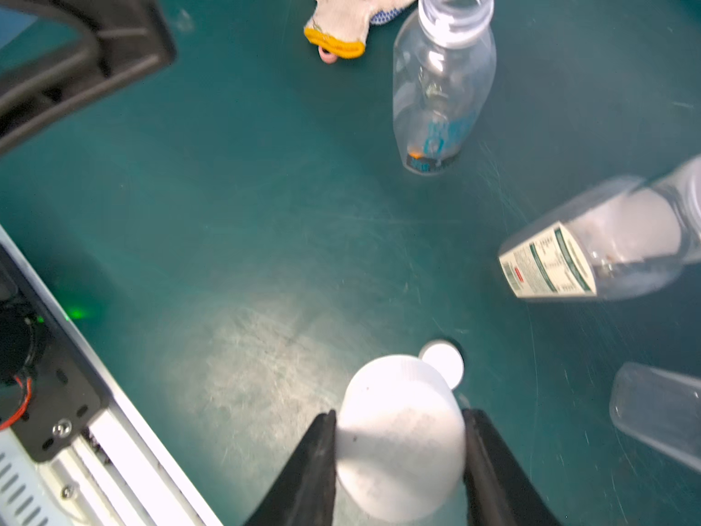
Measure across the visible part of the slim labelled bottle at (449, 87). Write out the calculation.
Actual size: about 7.3 cm
Edges: (393, 87), (490, 87)
Size in the image = 490 - 393 = 97 px
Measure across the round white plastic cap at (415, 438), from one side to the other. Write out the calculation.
Actual size: about 3.4 cm
Edges: (336, 438), (464, 438)
Size in the image = 464 - 336 = 128 px
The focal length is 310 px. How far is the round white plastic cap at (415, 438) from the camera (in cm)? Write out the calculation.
Depth = focal length * actual size / size in the image = 310 * 3.4 / 128 = 8.2 cm
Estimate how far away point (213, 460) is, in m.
0.272
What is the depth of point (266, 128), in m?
0.322
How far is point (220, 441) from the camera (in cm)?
27.4
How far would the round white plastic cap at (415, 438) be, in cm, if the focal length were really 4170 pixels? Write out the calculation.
Depth = focal length * actual size / size in the image = 4170 * 3.4 / 128 = 110.8 cm
